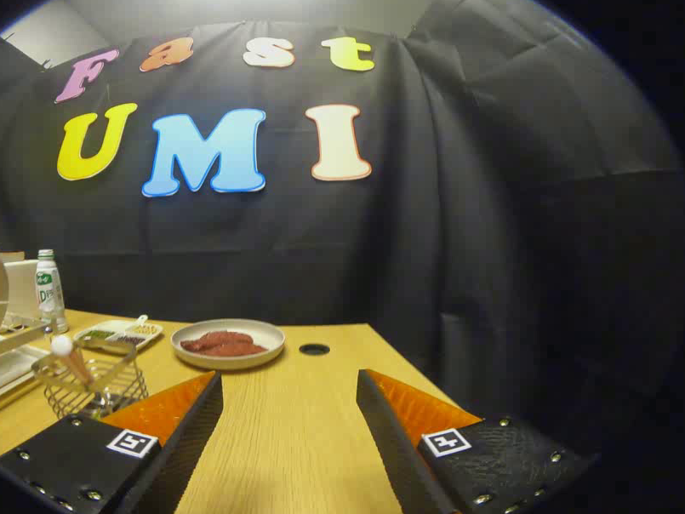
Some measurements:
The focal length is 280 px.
Depth to the bare table at (288,460), please. I need it in centimeters. 16.6
Tell me the distance from the viewpoint to the point at (151,96). I need it in centimeters. 59.4
Report the depth value at the point at (218,281). I need it in centimeters. 64.5
which one closer to camera, the point at (183,272) or the point at (236,409)? point at (236,409)
